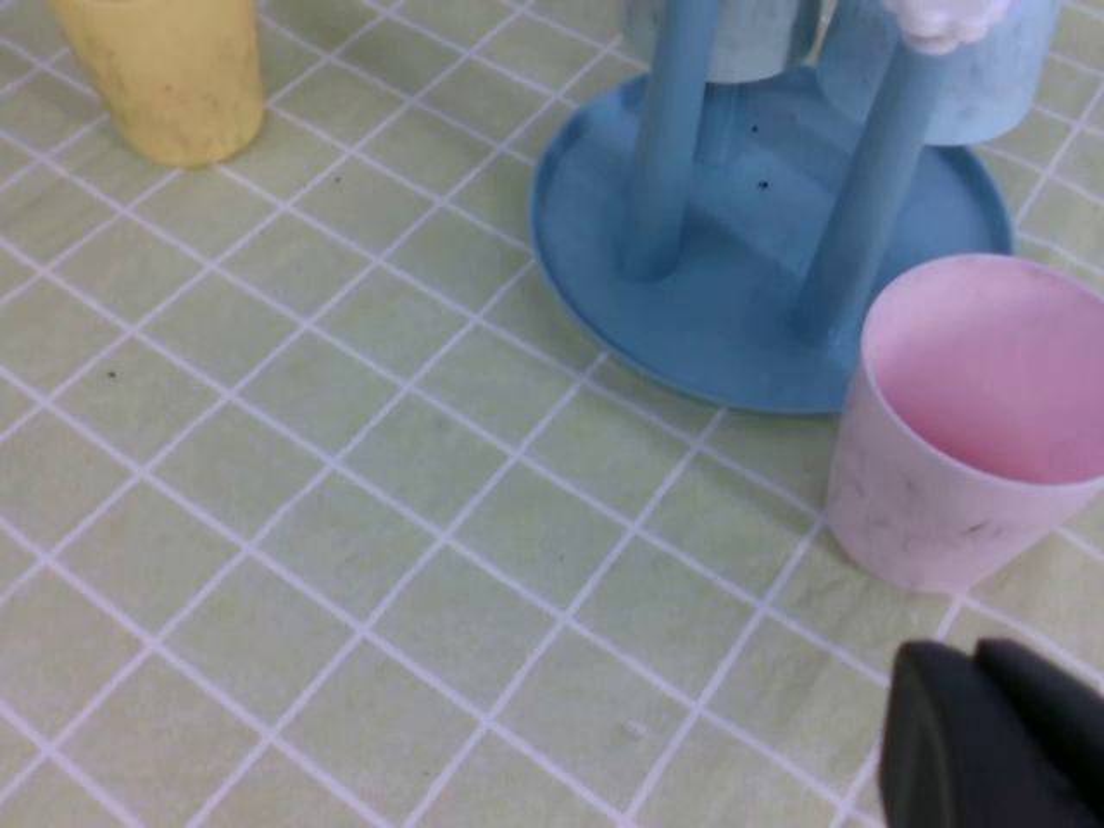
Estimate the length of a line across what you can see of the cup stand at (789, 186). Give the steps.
Actual span ~ 13.8 cm
Endpoints: (636, 366), (908, 47)
Span in the image = sqrt((908 - 636)**2 + (366 - 47)**2) = 419 px
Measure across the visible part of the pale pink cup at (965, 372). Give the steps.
Actual span ~ 10.0 cm
Endpoints: (965, 256), (965, 587)
Span in the image = 587 - 256 = 331 px
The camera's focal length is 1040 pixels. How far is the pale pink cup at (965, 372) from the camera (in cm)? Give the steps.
Depth = focal length * actual span / span in the image = 1040 * 10.0 / 331 = 31.4 cm
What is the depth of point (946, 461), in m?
0.261
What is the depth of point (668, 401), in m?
0.373
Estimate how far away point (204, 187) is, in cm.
42.3
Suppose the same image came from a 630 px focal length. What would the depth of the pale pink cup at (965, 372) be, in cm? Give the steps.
Depth = focal length * actual span / span in the image = 630 * 10.0 / 331 = 19.0 cm
